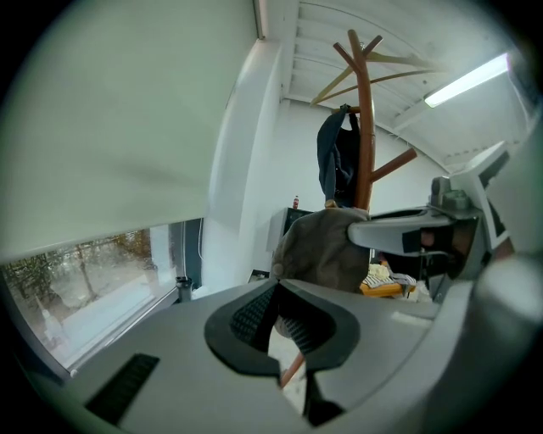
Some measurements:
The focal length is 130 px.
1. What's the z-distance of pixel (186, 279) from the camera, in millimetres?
From where the picture was taken, pixel (186, 279) is about 598 mm away.
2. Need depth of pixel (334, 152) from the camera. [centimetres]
From the viewpoint of this photo, pixel (334, 152) is 24.1 cm away.
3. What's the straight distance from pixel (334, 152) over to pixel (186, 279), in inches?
The vector from pixel (334, 152) to pixel (186, 279) has a length of 34.2 in.
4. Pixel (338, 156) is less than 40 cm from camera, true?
yes
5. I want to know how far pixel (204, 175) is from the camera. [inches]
Looking through the camera, pixel (204, 175) is about 25.2 in away.
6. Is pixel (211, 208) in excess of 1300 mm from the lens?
no
